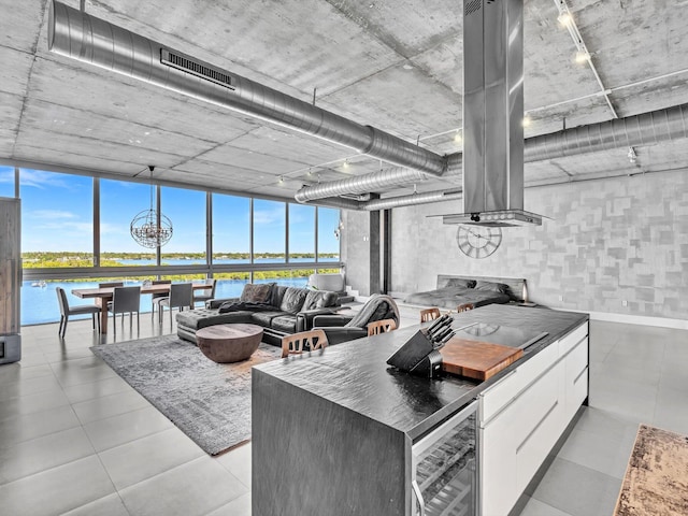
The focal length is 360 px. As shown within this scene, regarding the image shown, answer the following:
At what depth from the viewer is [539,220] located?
112 inches

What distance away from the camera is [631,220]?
24.1ft

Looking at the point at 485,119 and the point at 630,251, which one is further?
the point at 630,251

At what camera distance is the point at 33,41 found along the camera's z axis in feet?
9.98

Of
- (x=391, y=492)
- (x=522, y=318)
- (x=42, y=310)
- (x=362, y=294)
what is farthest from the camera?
(x=362, y=294)

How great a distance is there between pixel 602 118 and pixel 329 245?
871cm

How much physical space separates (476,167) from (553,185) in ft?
22.3

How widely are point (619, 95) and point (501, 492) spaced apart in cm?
452

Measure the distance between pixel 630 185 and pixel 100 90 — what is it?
9317 millimetres

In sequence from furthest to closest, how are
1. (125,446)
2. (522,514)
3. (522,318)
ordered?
(522,318), (125,446), (522,514)

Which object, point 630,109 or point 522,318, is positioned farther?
point 630,109

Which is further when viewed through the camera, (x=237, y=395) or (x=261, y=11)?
(x=237, y=395)

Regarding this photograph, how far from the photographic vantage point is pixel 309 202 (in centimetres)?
919

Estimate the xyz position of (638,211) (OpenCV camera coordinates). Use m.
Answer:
(6.02, -0.96, 7.27)

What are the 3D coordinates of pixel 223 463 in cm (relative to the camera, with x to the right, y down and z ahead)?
(-83, 141, 244)

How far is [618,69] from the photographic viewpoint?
3.50 metres

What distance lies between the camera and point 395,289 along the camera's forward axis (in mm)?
11352

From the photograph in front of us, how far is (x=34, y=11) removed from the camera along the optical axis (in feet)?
8.73

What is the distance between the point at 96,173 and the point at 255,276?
457 cm

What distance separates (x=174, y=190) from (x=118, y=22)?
265 inches

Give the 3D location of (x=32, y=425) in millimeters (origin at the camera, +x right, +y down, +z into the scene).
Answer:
(-2568, 1380, 2930)

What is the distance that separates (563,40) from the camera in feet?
10.1

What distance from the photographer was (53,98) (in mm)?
4133
